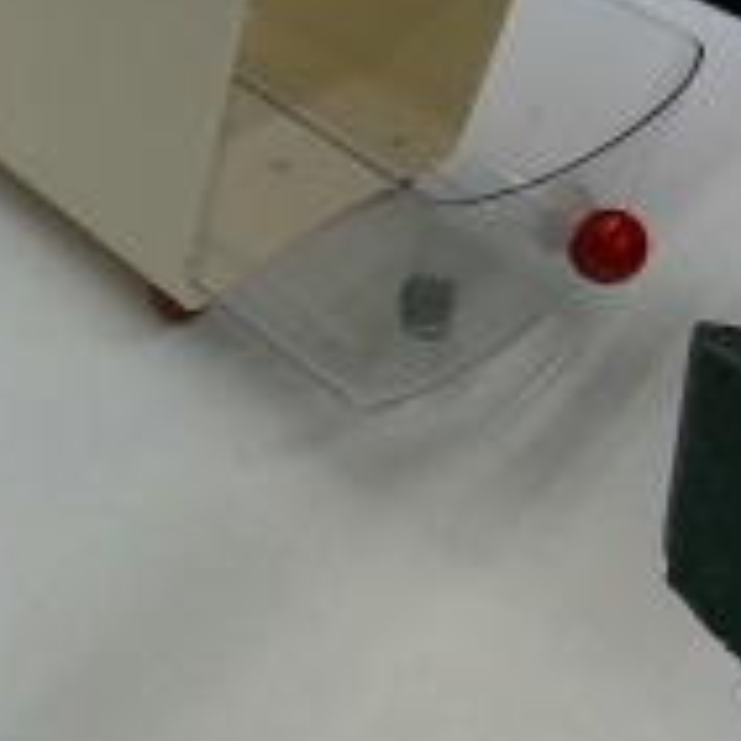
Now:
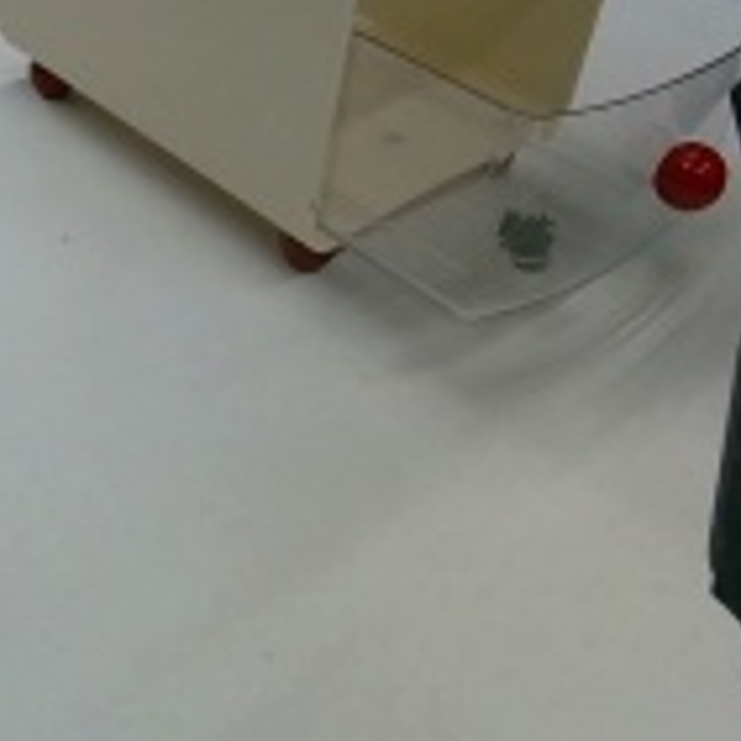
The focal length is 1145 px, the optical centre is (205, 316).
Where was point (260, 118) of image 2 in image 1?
[126, 160]
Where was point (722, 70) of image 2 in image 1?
[646, 131]
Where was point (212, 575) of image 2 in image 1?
[65, 730]
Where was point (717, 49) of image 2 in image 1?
[632, 81]
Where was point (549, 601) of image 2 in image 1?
out of view
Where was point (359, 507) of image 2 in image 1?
[236, 629]
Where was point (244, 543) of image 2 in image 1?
[103, 685]
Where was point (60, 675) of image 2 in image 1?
out of view
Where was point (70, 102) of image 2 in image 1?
out of view
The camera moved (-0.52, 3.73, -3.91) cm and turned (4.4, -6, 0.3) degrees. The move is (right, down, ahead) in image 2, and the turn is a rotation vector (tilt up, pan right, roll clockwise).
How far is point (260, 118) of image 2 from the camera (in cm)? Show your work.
Match in image 1: (126, 160)
Lens distortion: small
Without the rotation = (126, 160) rotated by (-4.4, 6, -0.3) degrees = (246, 249)
Disparity in y = 249 - 118 = 131 px
Pixels from centre = 249 - 316 = -67 px
Depth = (focal length * move down - pixels from centre * move ahead) / disparity = (1145 * 3.73 - (-67) * (-3.91)) / 131 = (4270.85 - 261.97) / 131 = 4008.88 / 131 = 30.6 cm
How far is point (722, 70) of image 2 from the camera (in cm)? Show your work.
Match in image 1: (646, 131)
Lens distortion: small
Without the rotation = (646, 131) rotated by (-4.4, 6, -0.3) degrees = (784, 211)
Disparity in y = 211 - 70 = 141 px
Pixels from centre = 211 - 316 = -105 px
Depth = (focal length * move down - pixels from centre * move ahead) / disparity = (1145 * 3.73 - (-105) * (-3.91)) / 141 = (4270.85 - 410.55) / 141 = 3860.3 / 141 = 27.4 cm
